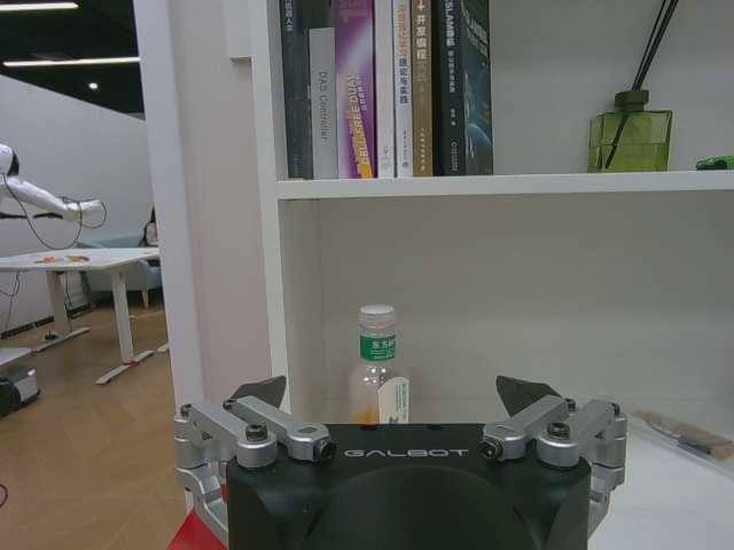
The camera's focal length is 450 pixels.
> Estimate how far from the lens the small bottle located at [377, 345] is. Give it in cm. Leave out the unit.
50
> what is distance of the spot at [87, 206] to the camera
Give it in cm. Leave out the unit.
265
> What is the direct line distance between the small bottle located at [377, 345] and the spot at [85, 273]? Give it in cm. Leave out the unit.
502
> Which is the far one, the spot at [374, 125] or the spot at [37, 303]?
spot at [37, 303]
